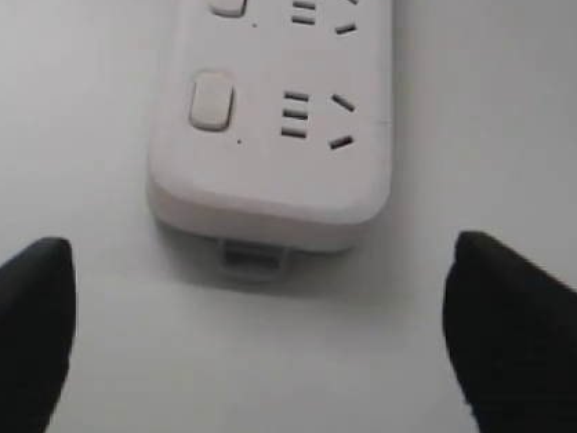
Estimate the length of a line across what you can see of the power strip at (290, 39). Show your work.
Physical size ≈ 6.7 cm
Opposite edges: (175, 39), (391, 39)
Size in pixels = 391 - 175 = 216 px
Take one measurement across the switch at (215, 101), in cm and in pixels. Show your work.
Physical size ≈ 1.1 cm
Opposite edges: (192, 97), (231, 104)
Size in pixels = √((231 - 192)² + (104 - 97)²) = 40 px
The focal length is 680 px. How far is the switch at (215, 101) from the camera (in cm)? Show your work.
Distance from the camera = focal length × physical size / size in pixels = 680 × 1.1 / 40 = 18.7 cm
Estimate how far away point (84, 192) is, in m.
0.208
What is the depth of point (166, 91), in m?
0.191
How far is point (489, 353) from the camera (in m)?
0.101
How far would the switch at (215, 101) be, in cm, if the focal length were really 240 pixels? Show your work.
Distance from the camera = focal length × physical size / size in pixels = 240 × 1.1 / 40 = 6.6 cm
